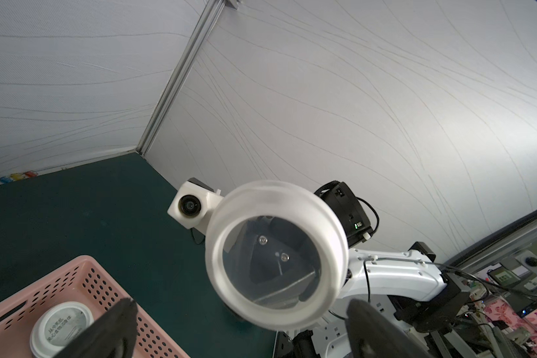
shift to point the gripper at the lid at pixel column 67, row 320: 10.0 in left; 8.5 in down
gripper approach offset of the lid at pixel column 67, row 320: 5.5 in
